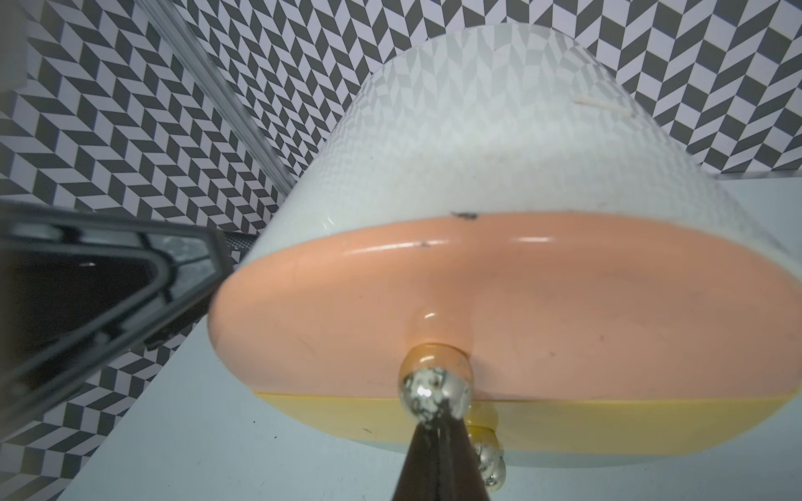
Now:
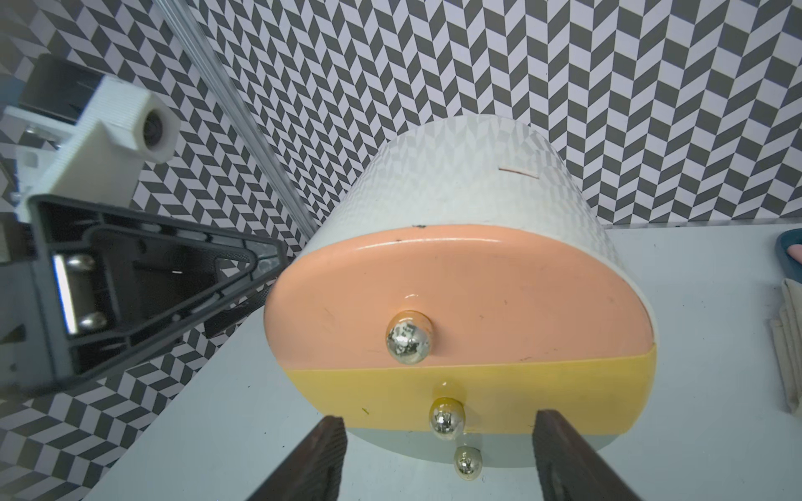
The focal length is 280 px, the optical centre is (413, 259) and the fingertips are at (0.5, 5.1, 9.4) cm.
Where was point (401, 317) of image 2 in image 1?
[422, 354]
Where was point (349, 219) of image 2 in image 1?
[331, 194]
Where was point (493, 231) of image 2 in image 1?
[618, 225]
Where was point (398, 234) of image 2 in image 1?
[425, 229]
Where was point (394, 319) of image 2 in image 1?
[410, 355]
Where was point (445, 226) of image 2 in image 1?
[518, 214]
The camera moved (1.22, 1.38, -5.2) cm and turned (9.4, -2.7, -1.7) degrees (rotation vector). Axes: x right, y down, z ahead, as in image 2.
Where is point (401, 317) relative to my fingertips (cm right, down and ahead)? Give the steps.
In image 1: (422, 354)
Lens distortion: small
Corrected for the turn = (422, 354) rotated by (-9.4, 2.7, 1.7) degrees = (433, 410)
Parallax in y = 410 − 317 = 93 px
Pixels from centre = 410 − 259 = 151 px
Depth = (focal length × move down − pixels from centre × move ahead) / parallax = (280 × 1.38 − 151 × (-5.2)) / 93 = (386.4 − (-785.2)) / 93 = 1171.6 / 93 = 12.6 cm
Right of the camera ≈ -0.6 cm
Down from the camera ≈ 2.4 cm
From the fingertips = (right, down, depth) − fingertips = (-0.6, 2.4, 12.6) − (0.5, 5.1, 9.4) = (-1.1, -2.7, 3.2) cm
Between the fingers? no
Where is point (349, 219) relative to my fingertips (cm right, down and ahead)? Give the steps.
In image 1: (331, 194)
Lens distortion: small
Corrected for the turn = (331, 194) rotated by (-9.4, 2.7, 1.7) degrees = (348, 239)
Parallax in y = 239 − 219 = 20 px
Pixels from centre = 239 − 259 = -20 px
Depth = (focal length × move down − pixels from centre × move ahead) / parallax = (280 × 1.38 − (-20) × (-5.2)) / 20 = (386.4 − 104) / 20 = 282.4 / 20 = 14.1 cm
Right of the camera = (x − centre x) × depth / focal length = (349 − 413) × 14.1 / 280 = -3.2 cm
Down from the camera = (y − centre y) × depth / focal length = (219 − 259) × 14.1 / 280 = -2.0 cm
From the fingertips = (right, down, depth) − fingertips = (-3.2, -2.0, 14.1) − (0.5, 5.1, 9.4) = (-3.7, -7.1, 4.7) cm
Between the fingers? no
